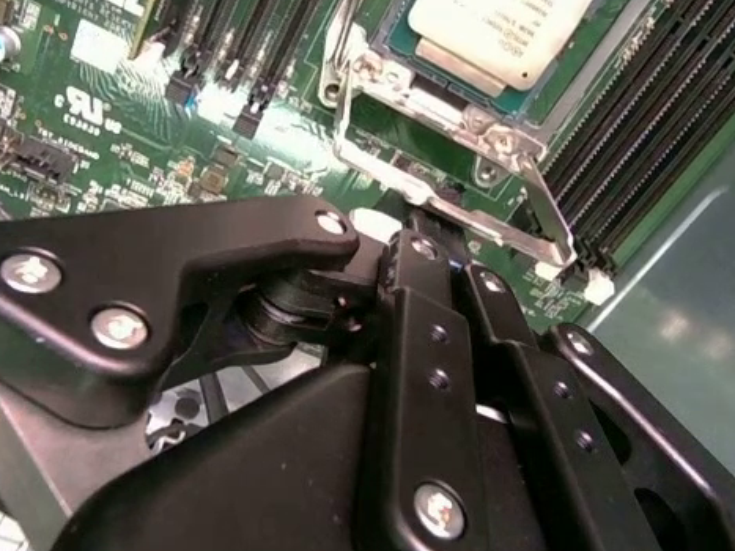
Need depth of the point at (716, 62) from the camera. Answer: 17.8 centimetres
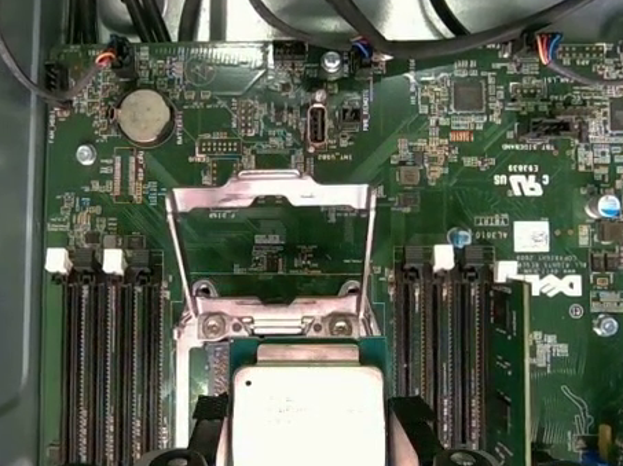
Need depth of the point at (383, 179) from the camera. Answer: 20.7 centimetres
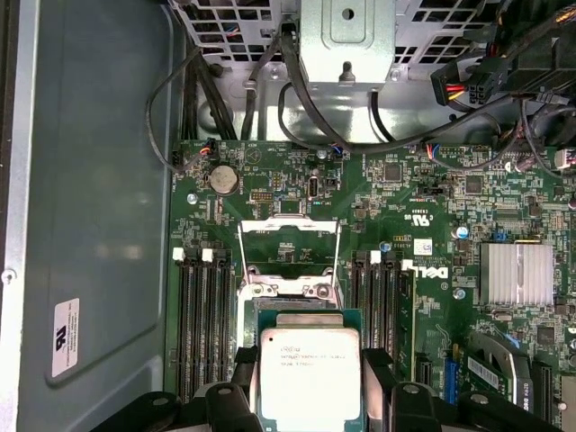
Need depth of the green circuit board at (422, 217) from the camera. Answer: 25.6 centimetres
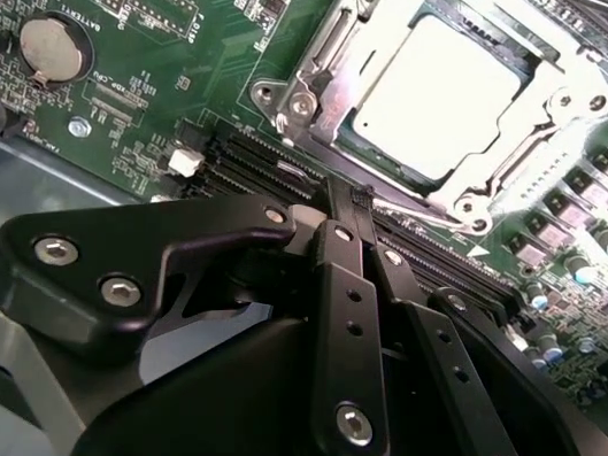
Need depth of the point at (129, 30) from the camera. Answer: 14.7 centimetres
